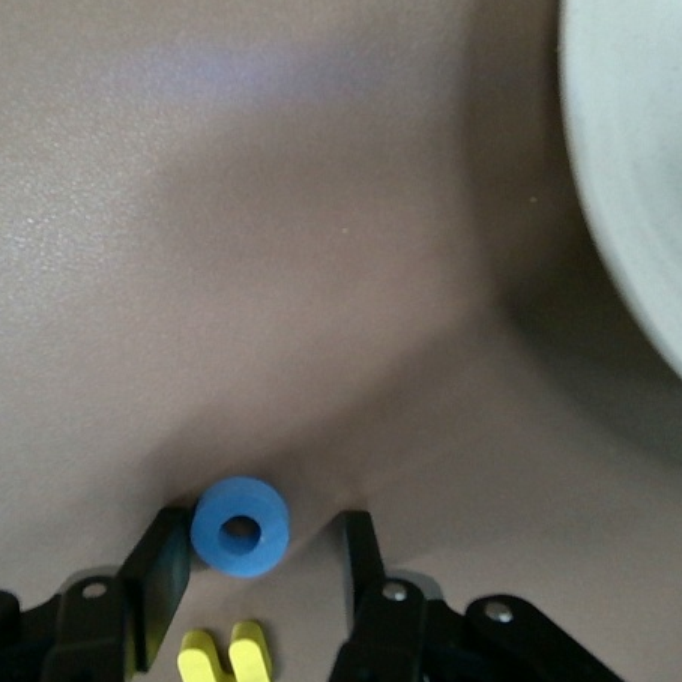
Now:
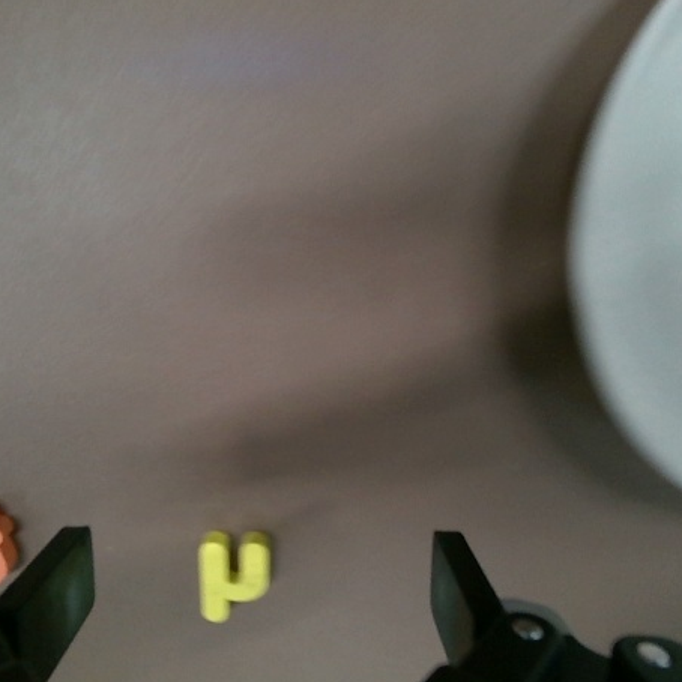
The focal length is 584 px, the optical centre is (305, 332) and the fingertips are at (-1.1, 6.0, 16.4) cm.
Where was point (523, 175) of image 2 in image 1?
[481, 86]
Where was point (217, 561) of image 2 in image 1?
[202, 672]
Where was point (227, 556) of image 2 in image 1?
[215, 662]
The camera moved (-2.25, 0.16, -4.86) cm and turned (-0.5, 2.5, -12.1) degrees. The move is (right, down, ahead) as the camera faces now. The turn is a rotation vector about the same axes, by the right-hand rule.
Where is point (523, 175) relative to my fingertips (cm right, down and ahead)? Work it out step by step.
Match in image 1: (481, 86)
Lens distortion: small
With the camera's turn undone = (481, 86) rotated by (0.5, -2.5, 12.1) degrees = (502, 123)
Shift in y = 123 - 175 = -52 px
Pixels from centre = 123 - 332 = -209 px
Depth = (focal length × move down - pixels from centre × move ahead) / shift = (584 × 0.16 - (-209) × (-4.86)) / (-52) = (93.44 - 1015.74) / (-52) = -922.3 / (-52) = 17.7 cm
Right of the camera = (x - centre x) × depth / focal length = (523 - 305) × 17.7 / 584 = 6.6 cm
Down from the camera = (y - centre y) × depth / focal length = (175 - 332) × 17.7 / 584 = -4.8 cm
From the fingertips = (right, down, depth) - fingertips = (6.6, -4.8, 17.7) - (-1.1, 6.0, 16.4) = (7.7, -10.8, 1.3) cm
Between the fingers? no
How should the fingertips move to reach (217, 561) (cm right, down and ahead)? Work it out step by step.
Match in image 1: (202, 672)
Lens distortion: small
With the camera's turn undone = (202, 672) rotated by (0.5, -2.5, 12.1) degrees = (107, 637)
Shift in x = 107 - 217 = -110 px
Pixels from centre = 107 - 305 = -198 px
Depth = (focal length × move right - pixels from centre × move ahead) / shift = (584 × (-2.25) - (-198) × (-4.86)) / (-110) = (-1314 - 962.28) / (-110) = -2276.28 / (-110) = 20.7 cm
Right of the camera = (x - centre x) × depth / focal length = (217 - 305) × 20.7 / 584 = -3.1 cm
Down from the camera = (y - centre y) × depth / focal length = (561 - 332) × 20.7 / 584 = 8.1 cm
From the fingertips = (right, down, depth) - fingertips = (-3.1, 8.1, 20.7) - (-1.1, 6.0, 16.4) = (-2.0, 2.1, 4.3) cm
Between the fingers? no
